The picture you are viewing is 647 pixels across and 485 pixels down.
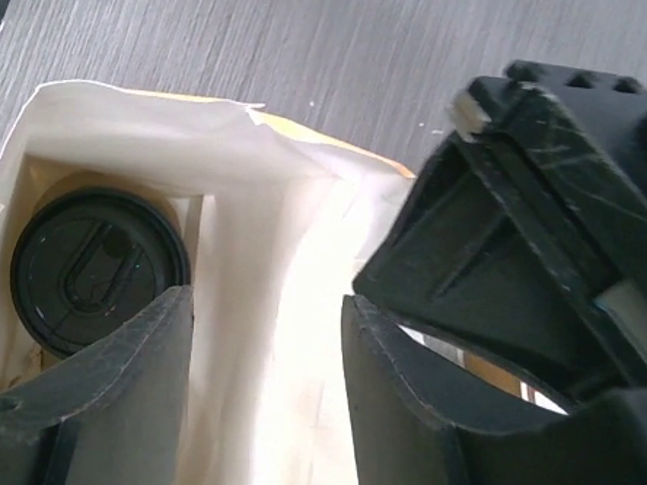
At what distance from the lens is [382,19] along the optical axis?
462 mm

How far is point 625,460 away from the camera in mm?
38

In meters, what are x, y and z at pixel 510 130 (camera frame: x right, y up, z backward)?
(0.036, 0.022, -0.113)

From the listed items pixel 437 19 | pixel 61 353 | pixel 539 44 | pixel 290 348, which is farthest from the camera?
pixel 539 44

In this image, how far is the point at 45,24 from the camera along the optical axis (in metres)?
0.353

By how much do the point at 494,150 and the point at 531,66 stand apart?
0.019m

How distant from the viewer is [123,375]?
8.7 centimetres

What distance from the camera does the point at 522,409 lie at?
7.6cm

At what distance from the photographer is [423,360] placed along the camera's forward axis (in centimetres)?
9.9

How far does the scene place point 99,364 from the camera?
9.1 cm

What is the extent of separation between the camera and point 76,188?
0.272m

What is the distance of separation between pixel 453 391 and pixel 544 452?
0.131 ft

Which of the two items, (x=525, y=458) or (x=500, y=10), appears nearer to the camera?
(x=525, y=458)

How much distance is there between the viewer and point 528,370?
0.447 feet

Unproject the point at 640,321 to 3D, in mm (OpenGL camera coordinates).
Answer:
(54, -13, -101)

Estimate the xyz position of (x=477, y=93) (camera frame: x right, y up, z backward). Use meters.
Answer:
(0.029, 0.029, -0.112)

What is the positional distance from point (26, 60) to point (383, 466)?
35.8 centimetres

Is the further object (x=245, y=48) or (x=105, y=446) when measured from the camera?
(x=245, y=48)

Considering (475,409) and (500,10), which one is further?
(500,10)

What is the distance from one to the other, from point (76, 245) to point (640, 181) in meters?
0.234

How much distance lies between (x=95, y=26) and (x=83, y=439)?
14.42 inches

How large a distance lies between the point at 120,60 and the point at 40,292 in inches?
7.38

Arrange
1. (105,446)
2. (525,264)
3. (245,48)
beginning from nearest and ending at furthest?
(105,446) < (525,264) < (245,48)
